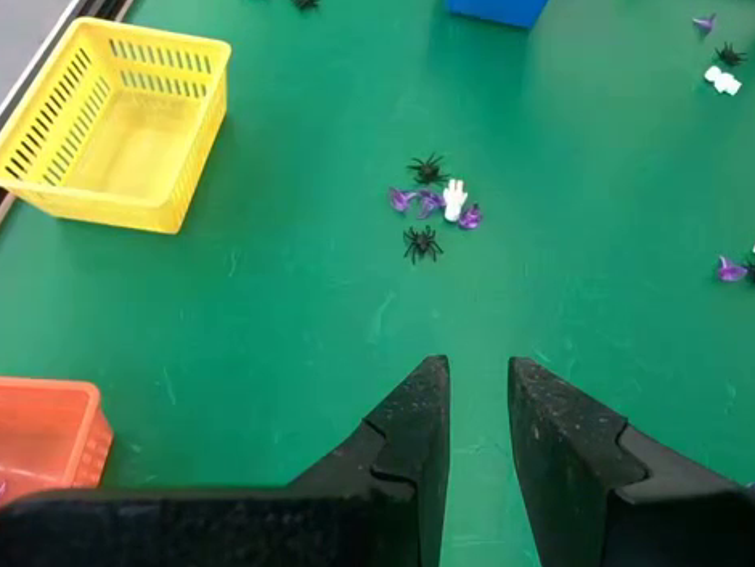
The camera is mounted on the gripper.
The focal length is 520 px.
Looking at the image, how far left or right of the fingertips is the black spider located at (420, 241)? Tell me briefly. Best guess: 21 millimeters to the left.
From the fingertips, how far forward (along the gripper axis) is the black spider located at (420, 241)? Tell me briefly. Approximately 284 millimeters.
How far apart sideways are the gripper tips and the orange basket located at (16, 432), and in what direction? Tell me briefly. Roughly 252 millimeters to the left.
How far are the pincers' tips from the tiny purple trinket located at (730, 272)? Tell me briefly. Estimated at 389 millimeters.
